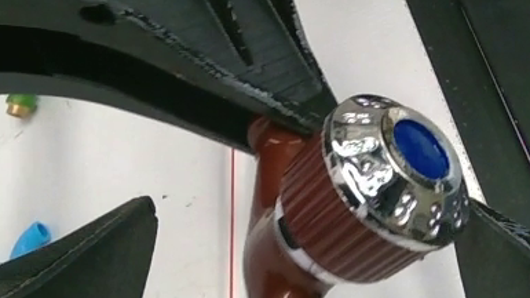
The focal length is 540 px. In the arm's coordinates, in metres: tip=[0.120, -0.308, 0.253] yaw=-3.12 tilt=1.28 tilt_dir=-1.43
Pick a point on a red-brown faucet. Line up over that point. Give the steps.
Red-brown faucet: at (365, 196)
Going straight down, the gripper lands at: (303, 211)
Error right in the picture ≈ 0.027 m
Error up in the picture ≈ -0.008 m (measured parallel to the ground, though from here the point appears above the landing spot)
Picture right, in the arm's axes = (cos(yaw), sin(yaw)) = (cos(-3.12), sin(-3.12)) = (-1.000, -0.022)
Picture up, in the arm's axes = (-sin(yaw), cos(yaw)) = (0.022, -1.000)
Move = error right × picture right + error up × picture up = 0.027 × (-1.000, -0.022) + (-0.008) × (0.022, -1.000) = (-0.027, 0.007) m
Goal = tip + move = (0.120, -0.308) + (-0.027, 0.007) = (0.093, -0.301) m
Length of the move = √((-0.027)² + 0.007²) = 0.028 m
Already lined up (within 0.02 m)? 0.028 ≥ 0.02, so no
